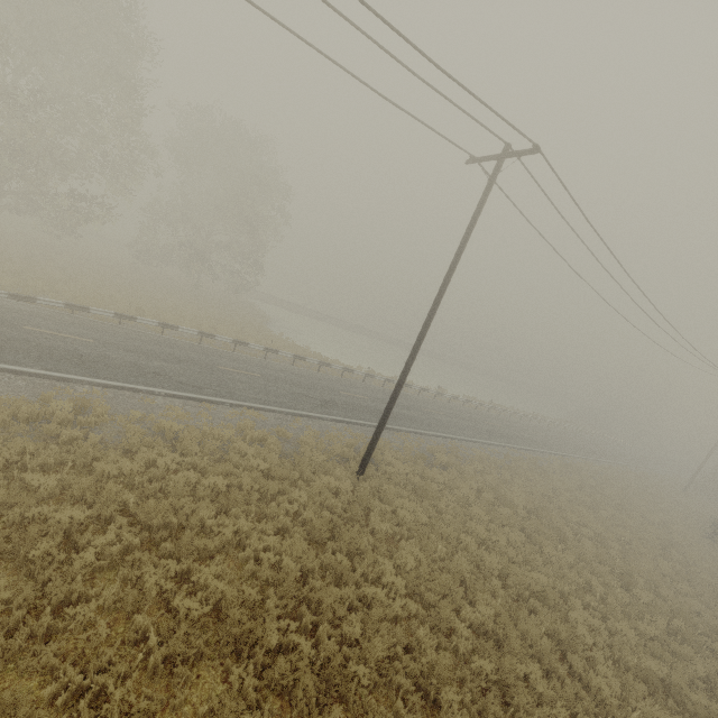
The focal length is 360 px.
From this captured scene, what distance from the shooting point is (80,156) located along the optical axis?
82.7ft

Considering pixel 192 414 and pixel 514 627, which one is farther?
pixel 192 414

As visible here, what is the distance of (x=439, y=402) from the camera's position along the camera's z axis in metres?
31.5

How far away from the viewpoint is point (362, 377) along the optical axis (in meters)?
29.9

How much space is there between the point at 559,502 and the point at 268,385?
16750 mm

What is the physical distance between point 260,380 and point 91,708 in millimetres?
14187

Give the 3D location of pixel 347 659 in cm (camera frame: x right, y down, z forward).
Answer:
(-22, 572, 685)

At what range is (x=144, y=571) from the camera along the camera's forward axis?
21.9ft

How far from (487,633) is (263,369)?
15767 millimetres

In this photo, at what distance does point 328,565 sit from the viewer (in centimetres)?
884

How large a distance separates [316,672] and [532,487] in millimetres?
17229

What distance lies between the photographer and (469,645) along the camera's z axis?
804 centimetres

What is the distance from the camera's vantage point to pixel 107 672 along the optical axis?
5363 millimetres

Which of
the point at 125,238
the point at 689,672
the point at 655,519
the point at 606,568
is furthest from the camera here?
the point at 125,238

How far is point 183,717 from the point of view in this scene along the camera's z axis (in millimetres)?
5000

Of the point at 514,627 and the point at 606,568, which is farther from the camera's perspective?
the point at 606,568

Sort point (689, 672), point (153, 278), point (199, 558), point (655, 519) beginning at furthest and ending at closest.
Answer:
point (153, 278) > point (655, 519) > point (689, 672) > point (199, 558)

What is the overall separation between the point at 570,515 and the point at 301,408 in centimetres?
1425

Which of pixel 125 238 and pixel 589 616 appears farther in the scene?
pixel 125 238

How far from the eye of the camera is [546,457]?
93.7 ft

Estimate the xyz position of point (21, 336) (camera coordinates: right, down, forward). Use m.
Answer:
(-12.35, -0.84, 13.16)
